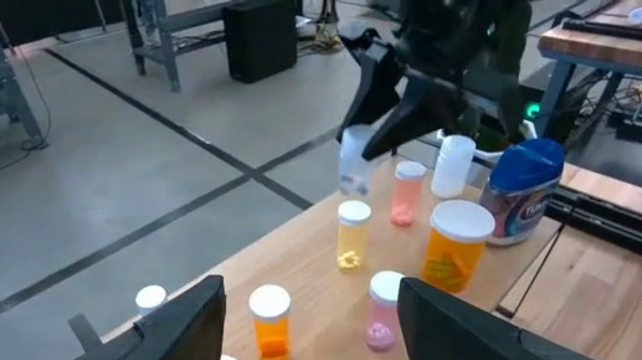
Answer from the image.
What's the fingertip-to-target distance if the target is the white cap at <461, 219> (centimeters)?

23.8 centimetres

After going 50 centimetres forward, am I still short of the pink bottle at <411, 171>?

No

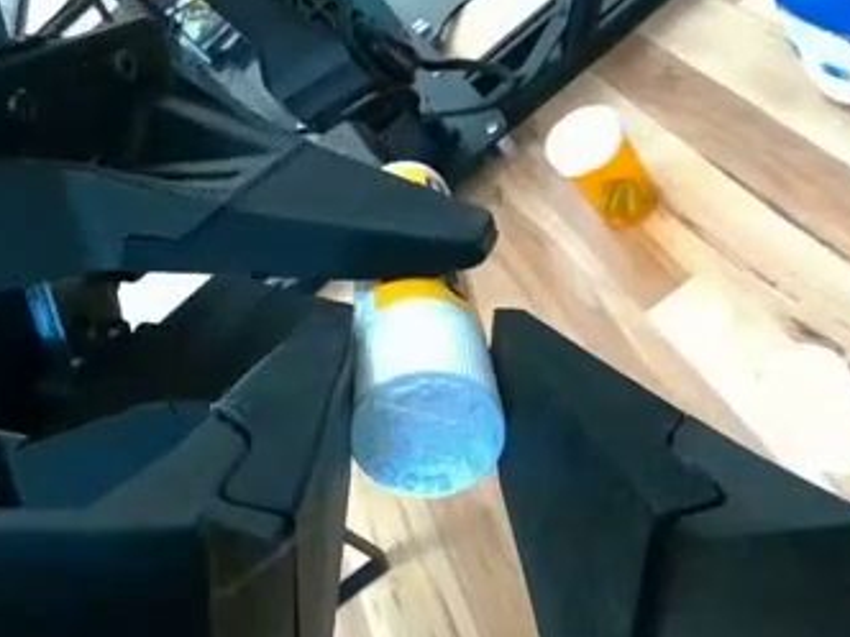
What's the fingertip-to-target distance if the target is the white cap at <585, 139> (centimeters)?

39.6 centimetres

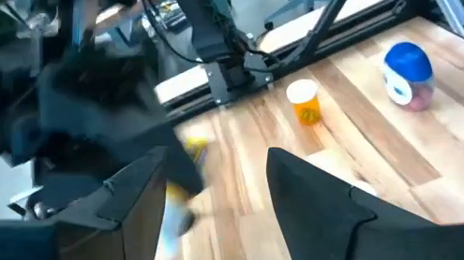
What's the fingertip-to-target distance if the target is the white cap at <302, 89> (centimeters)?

41.5 centimetres

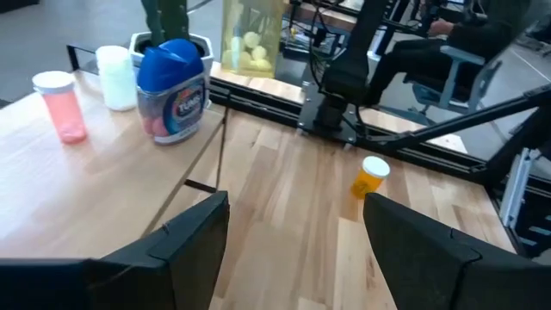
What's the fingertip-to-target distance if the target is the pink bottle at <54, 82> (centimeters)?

24.3 centimetres

